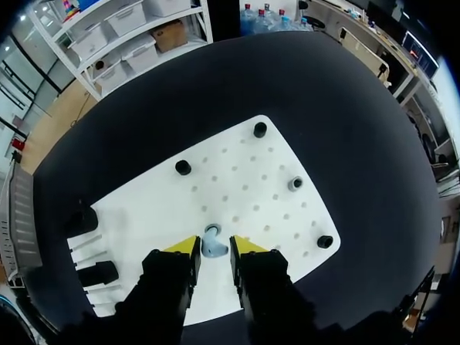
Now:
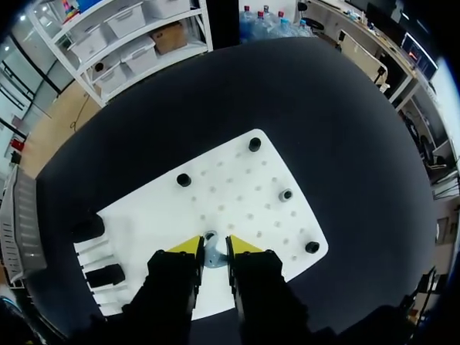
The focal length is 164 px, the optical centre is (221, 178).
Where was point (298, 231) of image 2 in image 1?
[309, 224]
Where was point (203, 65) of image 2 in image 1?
[203, 55]
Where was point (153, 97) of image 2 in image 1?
[153, 86]
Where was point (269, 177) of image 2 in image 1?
[276, 164]
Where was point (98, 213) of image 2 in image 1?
[92, 206]
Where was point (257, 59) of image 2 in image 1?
[259, 48]
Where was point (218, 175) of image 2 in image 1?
[220, 162]
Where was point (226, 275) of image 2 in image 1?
[230, 273]
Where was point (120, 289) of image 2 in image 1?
[113, 288]
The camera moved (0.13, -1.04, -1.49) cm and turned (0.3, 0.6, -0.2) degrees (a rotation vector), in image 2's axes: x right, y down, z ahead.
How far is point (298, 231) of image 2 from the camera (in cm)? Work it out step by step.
Match in image 1: (309, 224)
Lens distortion: too large to triangulate
Estimated depth ~ 14.2 cm
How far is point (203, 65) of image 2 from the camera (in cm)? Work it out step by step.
Match in image 1: (203, 55)
Lens distortion: too large to triangulate
Estimated depth ~ 22.1 cm
